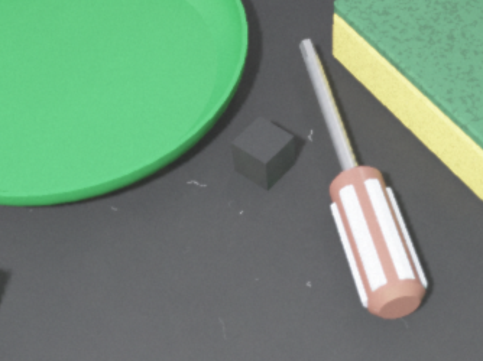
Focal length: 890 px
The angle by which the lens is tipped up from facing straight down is 38 degrees.
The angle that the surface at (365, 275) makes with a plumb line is 24 degrees.
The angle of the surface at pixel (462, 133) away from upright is 1 degree.
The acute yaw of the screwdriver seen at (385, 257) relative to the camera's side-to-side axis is 79 degrees.
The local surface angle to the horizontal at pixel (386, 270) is 7 degrees.
